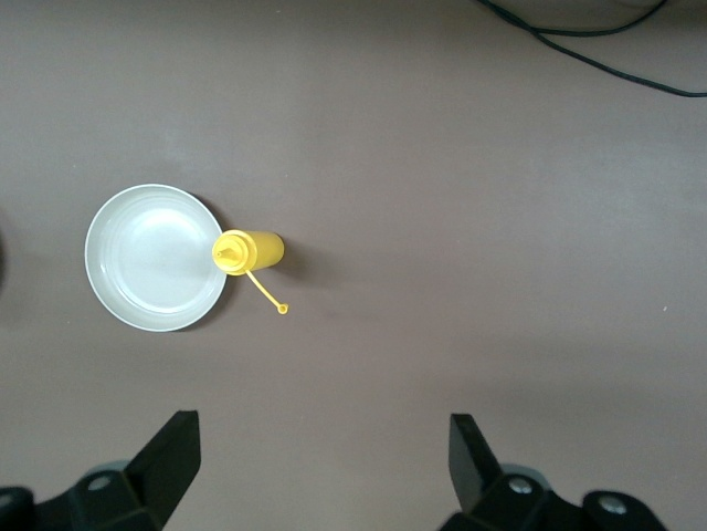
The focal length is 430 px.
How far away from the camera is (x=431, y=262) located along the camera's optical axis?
57.3cm

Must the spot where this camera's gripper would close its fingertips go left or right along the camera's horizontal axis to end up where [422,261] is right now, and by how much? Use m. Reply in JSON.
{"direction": "right", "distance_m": 0.099}

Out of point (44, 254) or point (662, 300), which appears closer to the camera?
point (662, 300)

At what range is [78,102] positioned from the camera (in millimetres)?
582

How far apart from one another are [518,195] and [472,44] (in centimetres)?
20.2

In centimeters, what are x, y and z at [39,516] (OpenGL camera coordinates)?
(-7.6, -5.9, -10.1)

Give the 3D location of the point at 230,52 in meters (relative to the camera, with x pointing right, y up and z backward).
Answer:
(-0.167, 0.285, -0.564)

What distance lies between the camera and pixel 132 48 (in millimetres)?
571

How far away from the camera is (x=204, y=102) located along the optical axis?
57.2cm

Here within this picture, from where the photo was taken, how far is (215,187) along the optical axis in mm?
581

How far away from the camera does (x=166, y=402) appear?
614 mm

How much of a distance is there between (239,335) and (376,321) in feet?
0.633

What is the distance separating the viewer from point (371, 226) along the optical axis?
573mm

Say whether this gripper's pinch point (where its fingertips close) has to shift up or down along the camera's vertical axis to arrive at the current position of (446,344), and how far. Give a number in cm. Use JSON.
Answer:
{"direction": "down", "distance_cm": 4.5}

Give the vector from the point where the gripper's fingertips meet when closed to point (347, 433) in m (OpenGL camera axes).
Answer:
(-0.002, -0.174, -0.438)

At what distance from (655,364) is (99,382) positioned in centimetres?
77.8

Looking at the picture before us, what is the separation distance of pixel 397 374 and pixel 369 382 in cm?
4.0

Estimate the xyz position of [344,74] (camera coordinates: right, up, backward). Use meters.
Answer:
(-0.016, 0.252, -0.558)

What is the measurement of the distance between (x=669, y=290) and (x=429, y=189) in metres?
0.345

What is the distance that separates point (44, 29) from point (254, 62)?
293 millimetres

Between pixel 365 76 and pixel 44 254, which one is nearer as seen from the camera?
pixel 365 76

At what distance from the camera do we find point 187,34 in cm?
56.5

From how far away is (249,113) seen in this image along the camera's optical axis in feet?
1.868

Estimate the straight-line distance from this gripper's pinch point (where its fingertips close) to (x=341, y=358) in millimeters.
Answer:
434
